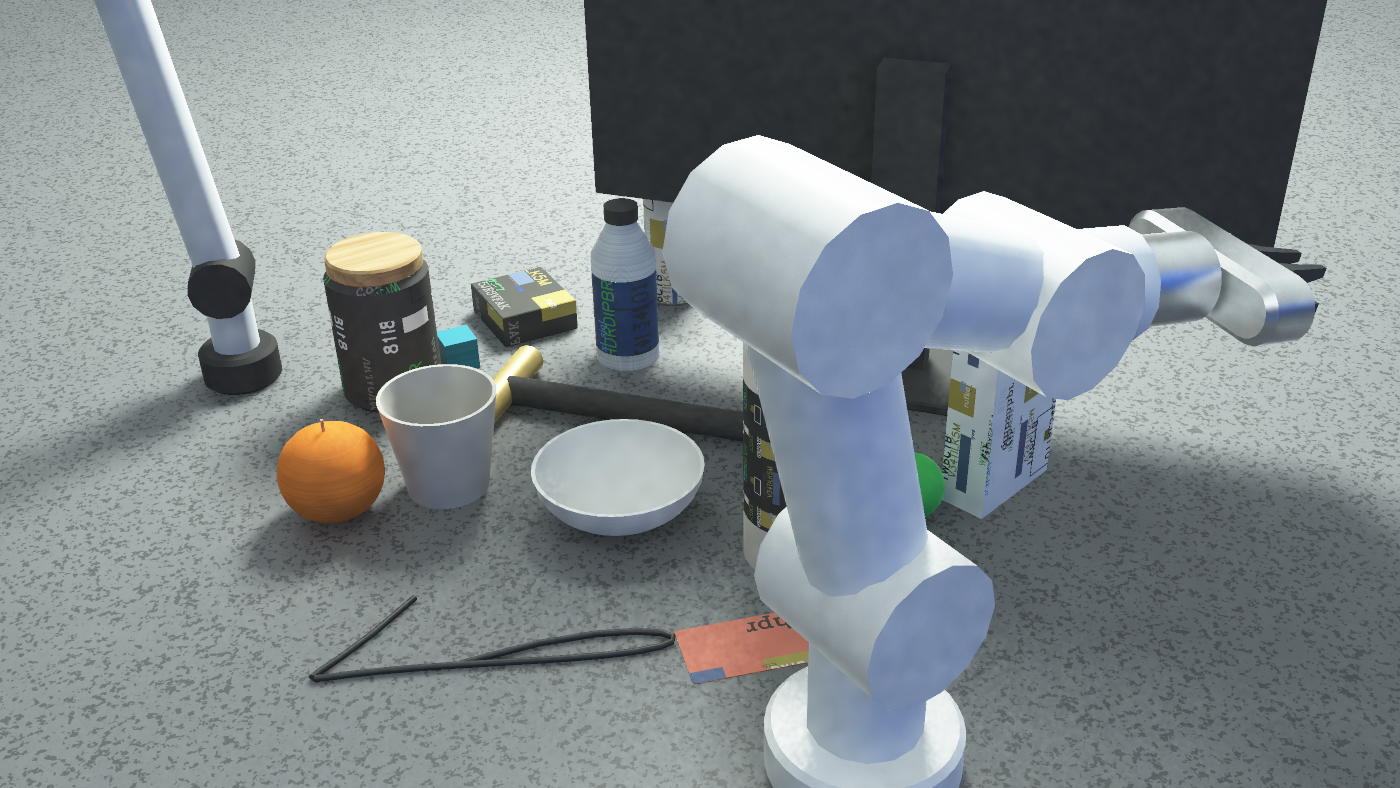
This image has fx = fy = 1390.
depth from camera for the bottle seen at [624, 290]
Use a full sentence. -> The camera sees the bottle seen at [624, 290] at a depth of 1215 mm.
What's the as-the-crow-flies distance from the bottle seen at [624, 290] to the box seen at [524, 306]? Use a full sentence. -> The Euclidean distance from the bottle seen at [624, 290] to the box seen at [524, 306] measures 131 mm.
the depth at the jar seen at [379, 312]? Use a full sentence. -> Seen from the camera, the jar seen at [379, 312] lies at a depth of 1146 mm.
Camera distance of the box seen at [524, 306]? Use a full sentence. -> Relative to the camera, the box seen at [524, 306] sits at a depth of 1300 mm.
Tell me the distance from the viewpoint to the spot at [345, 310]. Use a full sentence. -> Along the camera's viewing axis, the spot at [345, 310] is 1149 mm out.
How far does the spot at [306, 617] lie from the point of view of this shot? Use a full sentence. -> Looking through the camera, the spot at [306, 617] is about 971 mm away.
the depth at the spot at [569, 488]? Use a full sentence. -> Relative to the camera, the spot at [569, 488] sits at a depth of 1085 mm.
